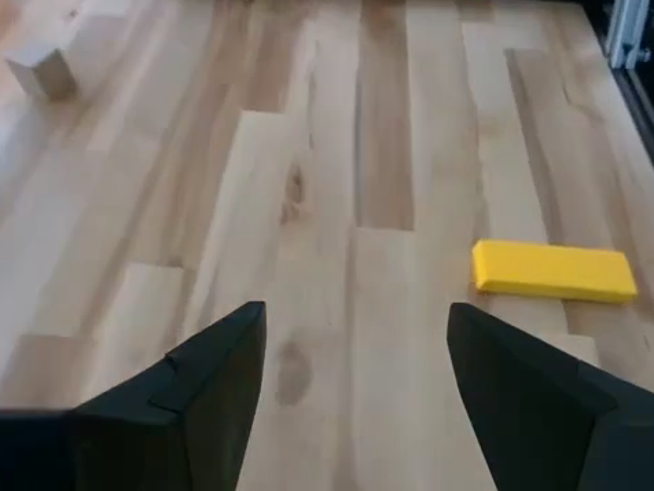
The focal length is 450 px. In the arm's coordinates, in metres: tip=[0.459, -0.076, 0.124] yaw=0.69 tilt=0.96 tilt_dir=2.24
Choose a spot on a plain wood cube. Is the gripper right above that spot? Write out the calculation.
Plain wood cube: at (44, 72)
Spot straight below the gripper: (338, 442)
Error right in the picture ≈ -0.220 m
Error up in the picture ≈ 0.252 m
Picture right, in the arm's axes = (cos(yaw), sin(yaw)) = (cos(0.69), sin(0.69)) = (0.771, 0.637)
Picture up, in the arm's axes = (-sin(yaw), cos(yaw)) = (-0.637, 0.771)
Move = error right × picture right + error up × picture up = -0.220 × (0.771, 0.637) + 0.252 × (-0.637, 0.771) = (-0.330, 0.054) m
New position = tip + move = (0.459, -0.076) + (-0.330, 0.054) = (0.129, -0.022) m
Distance to move = √((-0.330)² + 0.054²) = 0.334 m
Lined up (within 0.02 m)? 0.334 ≥ 0.02, so no
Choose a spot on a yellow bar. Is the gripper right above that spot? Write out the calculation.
Yellow bar: at (554, 271)
Spot straight below the gripper: (338, 442)
Error right in the picture ≈ 0.129 m
Error up in the picture ≈ 0.092 m
Picture right, in the arm's axes = (cos(yaw), sin(yaw)) = (cos(0.69), sin(0.69)) = (0.771, 0.637)
Picture up, in the arm's axes = (-sin(yaw), cos(yaw)) = (-0.637, 0.771)
Move = error right × picture right + error up × picture up = 0.129 × (0.771, 0.637) + 0.092 × (-0.637, 0.771) = (0.041, 0.153) m
New position = tip + move = (0.459, -0.076) + (0.041, 0.153) = (0.500, 0.077) m
Distance to move = √(0.041² + 0.153²) = 0.158 m
Lined up (within 0.02 m)? 0.158 ≥ 0.02, so no
